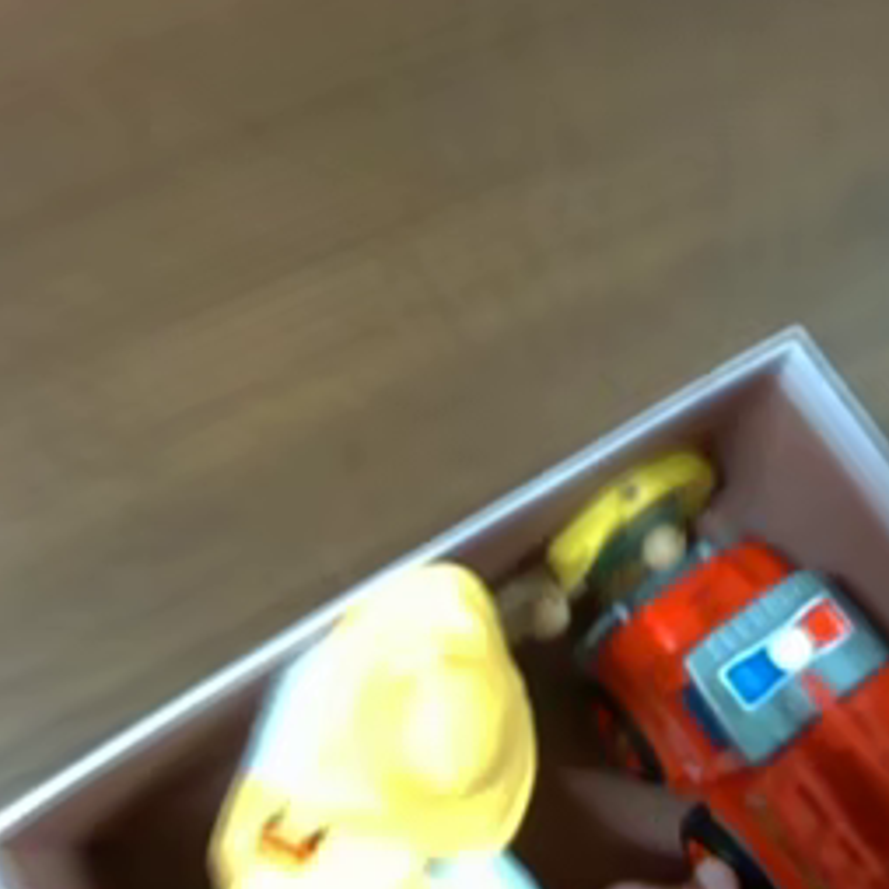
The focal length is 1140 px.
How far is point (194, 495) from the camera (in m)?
0.307
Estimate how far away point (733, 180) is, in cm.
36.0
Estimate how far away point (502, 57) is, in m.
0.357
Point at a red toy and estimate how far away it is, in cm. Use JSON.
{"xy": [775, 715], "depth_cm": 24.5}
